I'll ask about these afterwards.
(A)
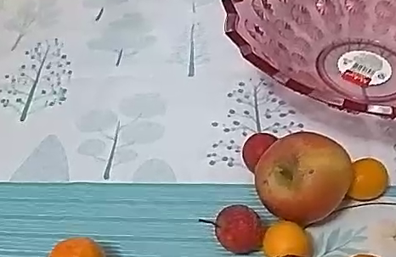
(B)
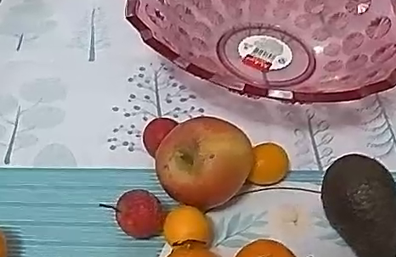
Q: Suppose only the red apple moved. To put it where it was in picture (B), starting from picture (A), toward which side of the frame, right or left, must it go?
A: left
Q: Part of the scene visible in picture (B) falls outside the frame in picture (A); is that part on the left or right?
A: right
